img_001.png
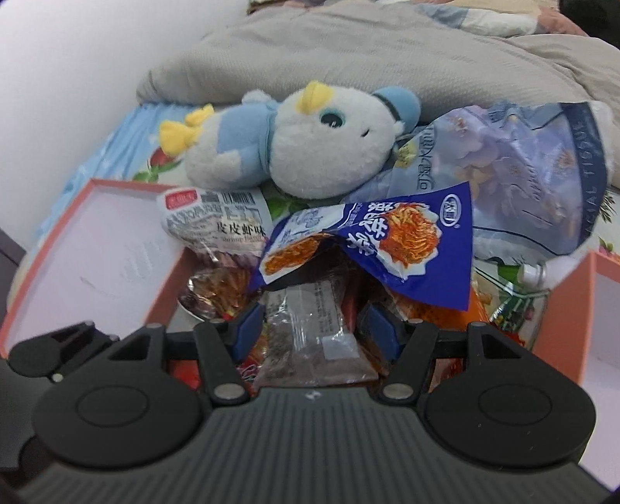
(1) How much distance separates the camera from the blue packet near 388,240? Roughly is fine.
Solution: 19 centimeters
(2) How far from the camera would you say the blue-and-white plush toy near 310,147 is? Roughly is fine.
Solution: 24 centimeters
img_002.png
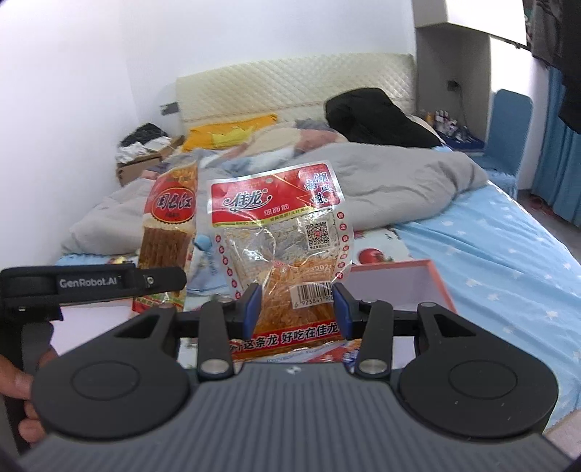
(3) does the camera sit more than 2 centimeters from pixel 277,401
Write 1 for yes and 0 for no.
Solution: 1
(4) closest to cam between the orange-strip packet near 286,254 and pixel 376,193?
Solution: The orange-strip packet near 286,254
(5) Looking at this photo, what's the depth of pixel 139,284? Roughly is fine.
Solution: 13 centimeters
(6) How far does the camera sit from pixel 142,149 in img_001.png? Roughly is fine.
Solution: 45 centimeters
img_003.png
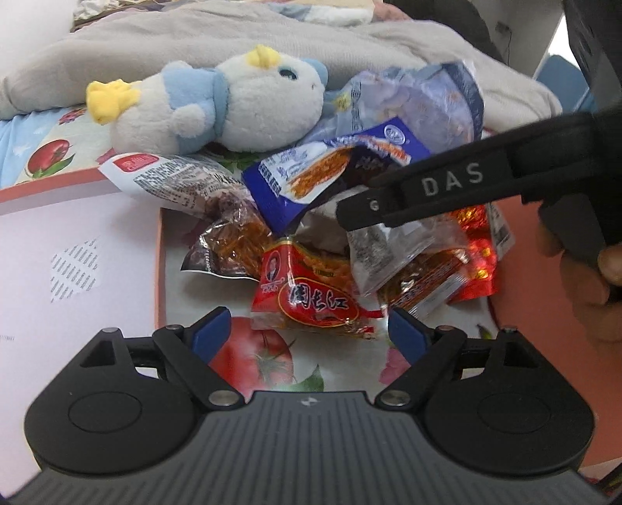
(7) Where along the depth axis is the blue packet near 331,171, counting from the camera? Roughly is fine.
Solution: 21 centimeters
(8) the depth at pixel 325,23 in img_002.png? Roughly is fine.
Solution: 158 centimeters
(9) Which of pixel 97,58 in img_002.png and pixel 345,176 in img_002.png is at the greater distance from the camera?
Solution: Pixel 97,58 in img_002.png
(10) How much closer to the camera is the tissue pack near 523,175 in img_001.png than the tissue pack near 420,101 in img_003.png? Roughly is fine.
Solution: 12 centimeters
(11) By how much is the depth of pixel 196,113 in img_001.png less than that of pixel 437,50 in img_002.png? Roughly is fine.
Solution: 124 centimeters
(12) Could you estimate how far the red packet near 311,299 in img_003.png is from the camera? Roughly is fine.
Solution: 17 centimeters
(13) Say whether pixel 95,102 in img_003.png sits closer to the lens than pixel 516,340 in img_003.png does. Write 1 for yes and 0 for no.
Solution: 0
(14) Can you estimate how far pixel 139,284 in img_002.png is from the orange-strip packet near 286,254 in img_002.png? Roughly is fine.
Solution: 9 centimeters
